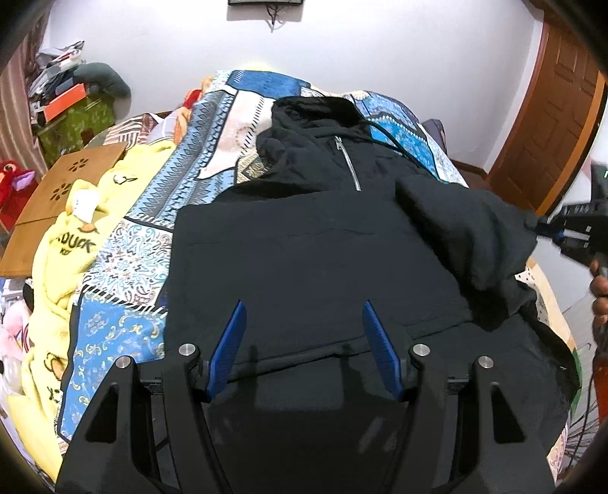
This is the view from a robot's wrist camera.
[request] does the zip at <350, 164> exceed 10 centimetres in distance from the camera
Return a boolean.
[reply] True
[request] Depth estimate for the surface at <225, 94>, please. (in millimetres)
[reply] About 439 millimetres
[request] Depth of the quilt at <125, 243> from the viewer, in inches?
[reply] About 10 inches
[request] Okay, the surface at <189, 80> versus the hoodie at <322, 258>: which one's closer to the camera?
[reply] The hoodie at <322, 258>
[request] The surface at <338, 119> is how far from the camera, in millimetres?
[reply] About 435 millimetres
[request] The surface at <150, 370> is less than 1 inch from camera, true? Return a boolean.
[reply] False
